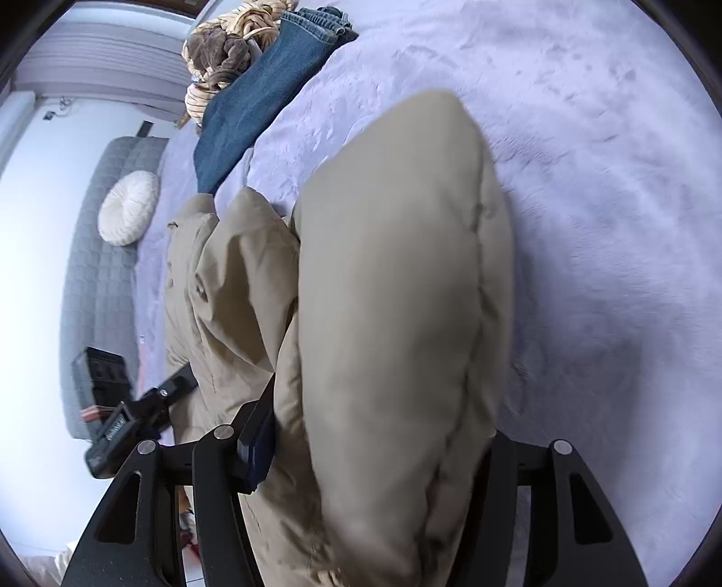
**Question:** How far is the spot at (x=298, y=377) from where the picture was taken (inches)? Leave out the unit.
**Answer:** 3.4

**Question:** What is the depth value of the spot at (x=331, y=122) (inches)? Leave out the unit.
**Answer:** 7.3

**Question:** Estimate how far the spot at (x=331, y=122) lies from the spot at (x=445, y=476) in the physical scene. (in inches) Leave out the unit.
**Answer:** 9.1

**Question:** What's the straight distance from the spot at (x=466, y=292) over to the spot at (x=520, y=468) (inches)? Leave out the unit.
**Answer:** 2.1

**Question:** Report the depth value at the spot at (x=431, y=438). (in inches) Leave out the unit.
**Answer:** 2.4

**Question:** What depth does the camera see the spot at (x=466, y=292) at (inches)? Leave out the unit.
**Answer:** 2.5

**Question:** From this vantage point, how far off is the spot at (x=445, y=476) (inches)? Leave out the unit.
**Answer:** 2.4

